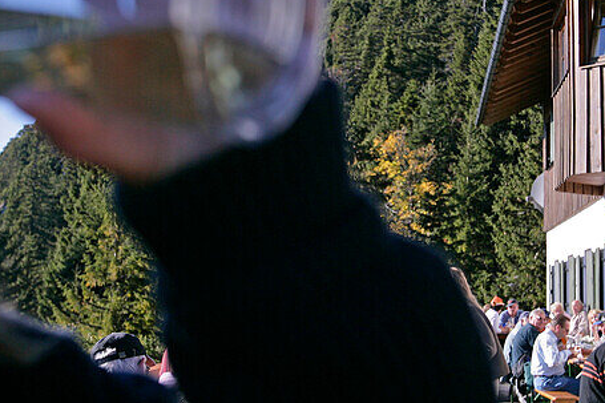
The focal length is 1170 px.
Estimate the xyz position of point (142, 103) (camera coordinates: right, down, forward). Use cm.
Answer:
(-9, -6, 66)

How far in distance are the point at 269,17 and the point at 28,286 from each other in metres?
0.58

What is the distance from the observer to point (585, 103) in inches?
626

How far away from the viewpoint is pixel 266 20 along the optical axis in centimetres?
63

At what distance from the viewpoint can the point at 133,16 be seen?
589mm

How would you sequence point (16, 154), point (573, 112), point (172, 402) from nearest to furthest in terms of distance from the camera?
1. point (16, 154)
2. point (172, 402)
3. point (573, 112)

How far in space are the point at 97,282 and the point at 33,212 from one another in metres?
0.63

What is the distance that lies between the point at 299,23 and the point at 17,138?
19 centimetres

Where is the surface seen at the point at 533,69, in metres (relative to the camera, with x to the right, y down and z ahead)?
(5.04, -2.87, 25.18)

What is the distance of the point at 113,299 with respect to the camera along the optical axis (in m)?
2.08

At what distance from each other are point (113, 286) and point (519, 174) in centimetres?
4197

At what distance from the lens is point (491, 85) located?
25353 millimetres

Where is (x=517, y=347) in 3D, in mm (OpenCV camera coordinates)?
(3141, 2128, 17013)

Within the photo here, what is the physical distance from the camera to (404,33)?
70.6 m

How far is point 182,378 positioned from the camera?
33.1 inches

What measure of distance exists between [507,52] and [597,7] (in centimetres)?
626

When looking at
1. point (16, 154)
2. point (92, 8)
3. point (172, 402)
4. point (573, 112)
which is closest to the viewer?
point (92, 8)

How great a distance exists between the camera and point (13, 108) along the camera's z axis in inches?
25.5

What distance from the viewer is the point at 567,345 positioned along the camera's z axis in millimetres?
15154

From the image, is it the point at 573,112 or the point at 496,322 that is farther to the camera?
the point at 496,322

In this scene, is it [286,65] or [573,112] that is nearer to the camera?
[286,65]

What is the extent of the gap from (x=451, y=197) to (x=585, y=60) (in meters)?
31.2

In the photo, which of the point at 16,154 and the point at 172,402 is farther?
the point at 172,402
